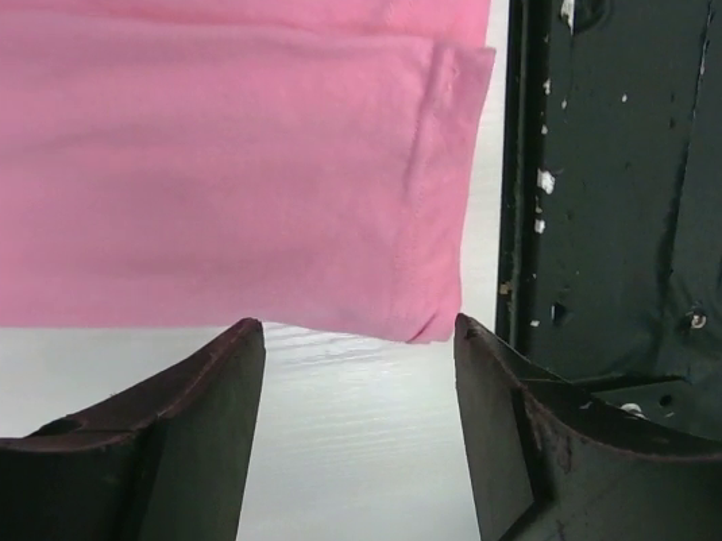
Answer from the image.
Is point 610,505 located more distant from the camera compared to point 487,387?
No.
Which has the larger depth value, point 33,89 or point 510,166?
point 510,166
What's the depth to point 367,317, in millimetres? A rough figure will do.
220 mm.
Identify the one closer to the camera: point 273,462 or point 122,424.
Point 122,424 is nearer the lens.
